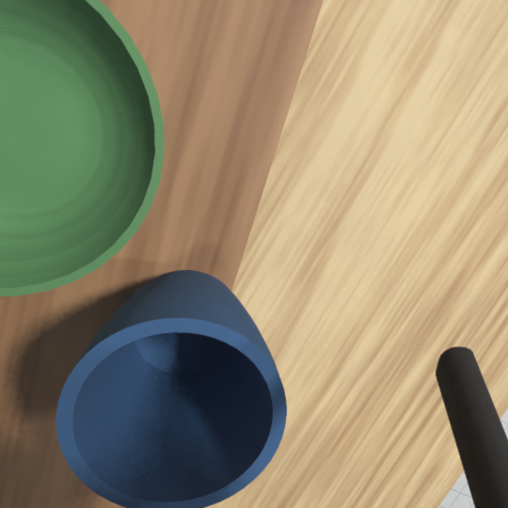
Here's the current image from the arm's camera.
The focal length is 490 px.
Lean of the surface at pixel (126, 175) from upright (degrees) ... 42 degrees
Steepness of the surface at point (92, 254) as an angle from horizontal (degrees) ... 63 degrees
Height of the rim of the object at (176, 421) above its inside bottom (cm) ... 7 cm
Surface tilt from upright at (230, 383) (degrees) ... 9 degrees
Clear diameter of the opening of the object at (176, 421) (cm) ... 6 cm
